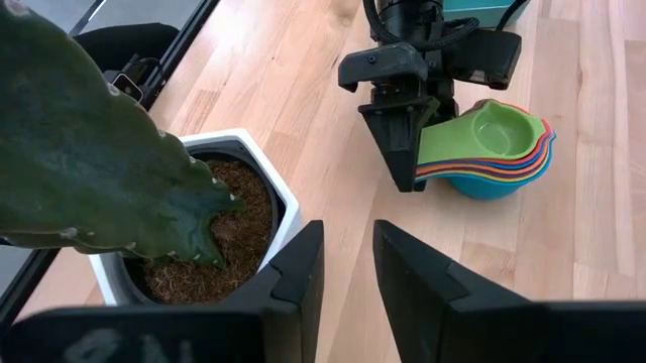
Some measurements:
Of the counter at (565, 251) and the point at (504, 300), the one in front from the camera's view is the point at (504, 300).
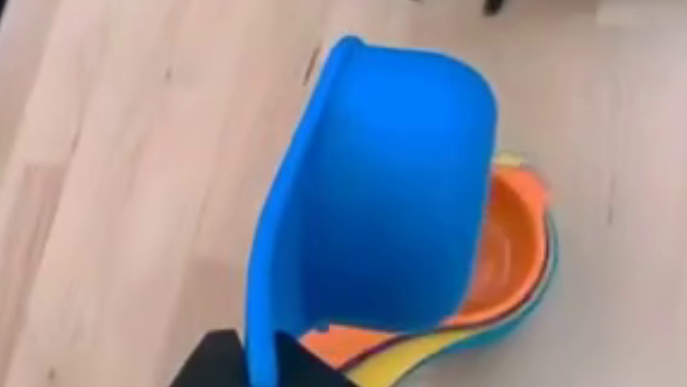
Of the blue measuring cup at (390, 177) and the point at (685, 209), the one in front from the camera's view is the blue measuring cup at (390, 177).
